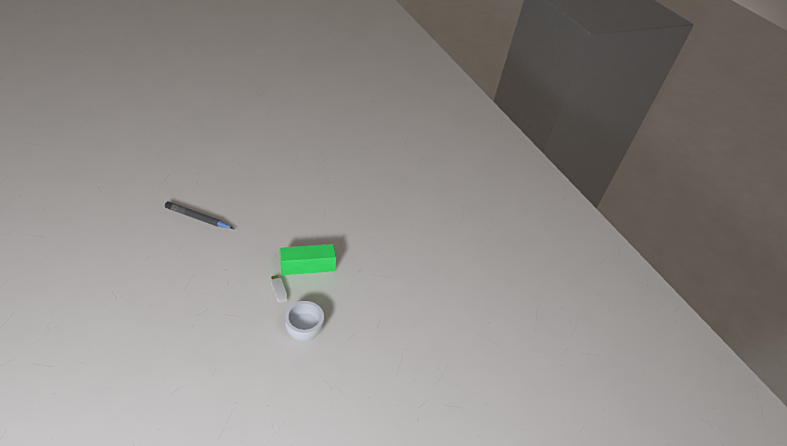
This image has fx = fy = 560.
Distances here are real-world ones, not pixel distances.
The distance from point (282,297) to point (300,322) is 4.2 cm.
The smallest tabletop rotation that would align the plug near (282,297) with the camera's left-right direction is 66°.
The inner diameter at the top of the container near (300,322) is 3.6 cm.
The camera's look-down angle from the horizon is 44°.
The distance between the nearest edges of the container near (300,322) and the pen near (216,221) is 15.9 cm.
